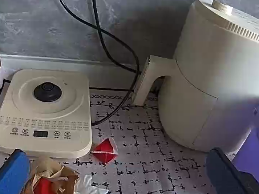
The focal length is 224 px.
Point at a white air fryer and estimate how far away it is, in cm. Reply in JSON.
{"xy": [222, 81], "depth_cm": 31.8}
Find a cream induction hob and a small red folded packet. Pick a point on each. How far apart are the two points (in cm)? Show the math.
Cream induction hob: pixel (44, 114), depth: about 38.6 cm
Small red folded packet: pixel (104, 149), depth: about 37.3 cm
Offset in the image plane: about 12.3 cm
Depth offset = 38.6 - 37.3 = 1.3 cm
Total distance = sqrt(offset in the image plane^2 + depth offset^2) = sqrt(12.3^2 + 1.3^2) = 12.4 cm
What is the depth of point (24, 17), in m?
0.43
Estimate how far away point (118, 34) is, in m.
0.49
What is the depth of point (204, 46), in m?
0.32
